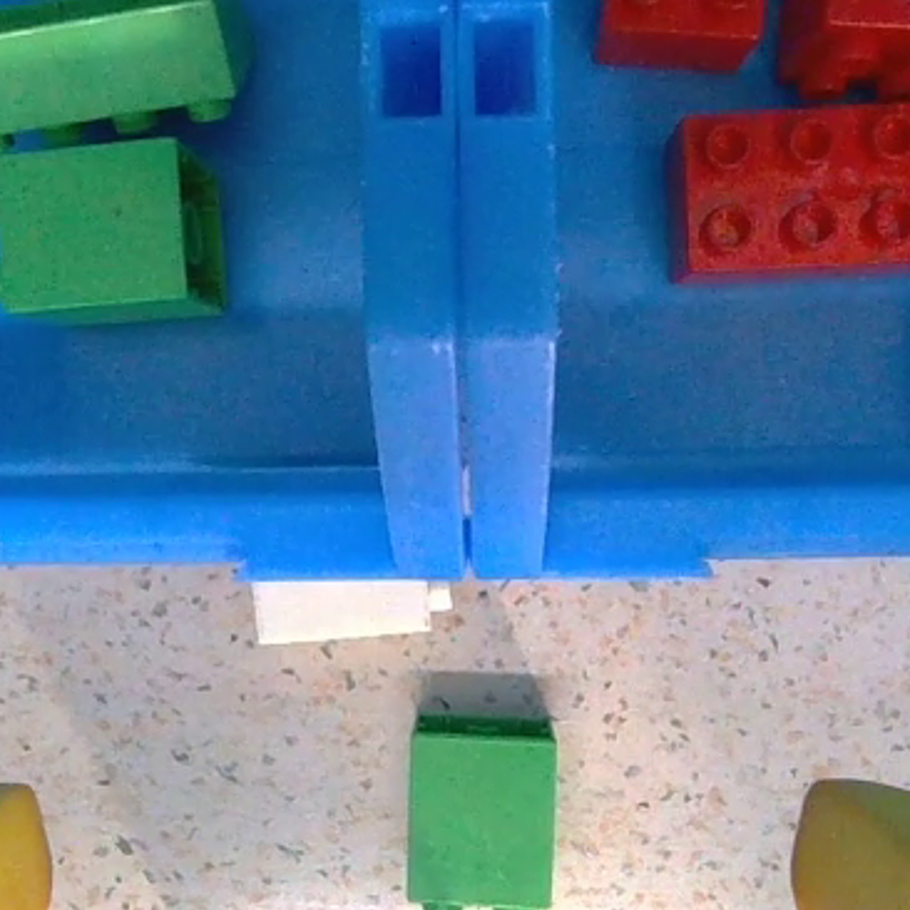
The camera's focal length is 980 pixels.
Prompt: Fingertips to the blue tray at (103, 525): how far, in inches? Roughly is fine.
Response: I'd put it at 4 in.

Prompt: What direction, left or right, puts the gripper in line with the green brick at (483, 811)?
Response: Right, as far as I can tell.

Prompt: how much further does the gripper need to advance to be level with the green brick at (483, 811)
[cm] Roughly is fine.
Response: 9 cm in the pointing direction.

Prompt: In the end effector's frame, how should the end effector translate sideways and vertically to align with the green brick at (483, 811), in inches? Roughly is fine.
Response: It's 1 in to the right and 3 in down.

